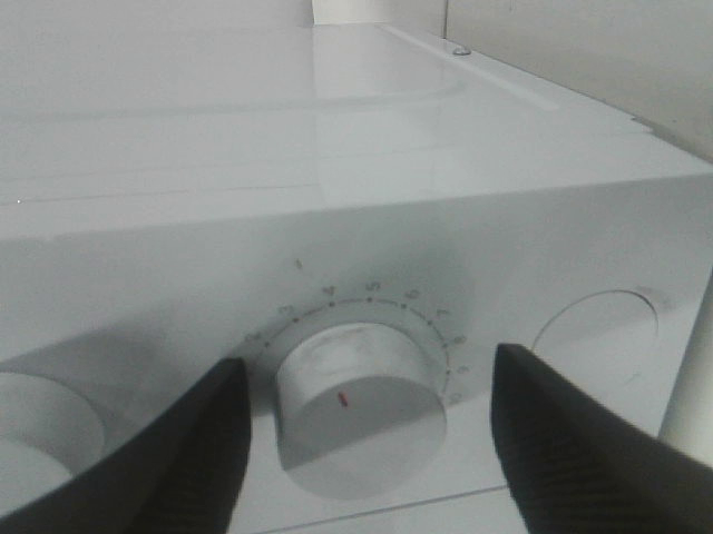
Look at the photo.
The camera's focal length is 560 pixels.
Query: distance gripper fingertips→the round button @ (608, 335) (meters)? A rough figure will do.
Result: Approximately 0.07m
